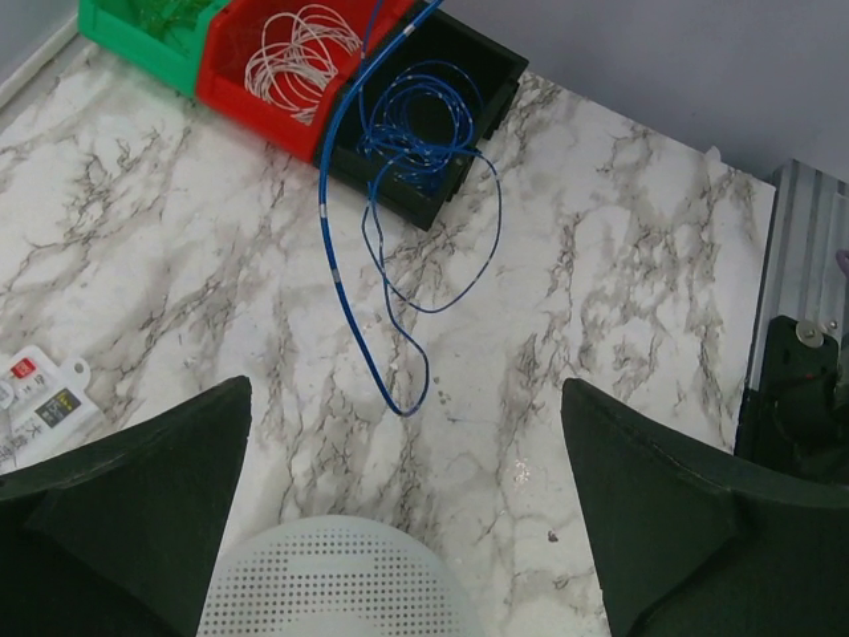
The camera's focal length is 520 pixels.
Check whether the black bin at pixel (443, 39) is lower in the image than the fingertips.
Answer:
no
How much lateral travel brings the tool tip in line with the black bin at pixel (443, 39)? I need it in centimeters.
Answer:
right 2.1 centimeters
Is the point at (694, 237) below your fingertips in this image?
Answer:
no
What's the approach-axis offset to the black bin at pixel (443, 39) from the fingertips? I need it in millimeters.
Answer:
440 millimeters
